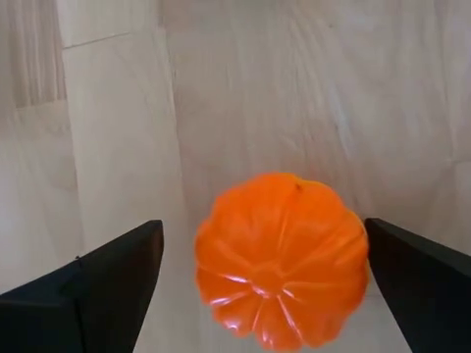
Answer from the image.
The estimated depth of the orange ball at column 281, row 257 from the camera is 0.081 meters.
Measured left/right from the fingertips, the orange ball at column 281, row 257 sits 0.002 meters to the right.
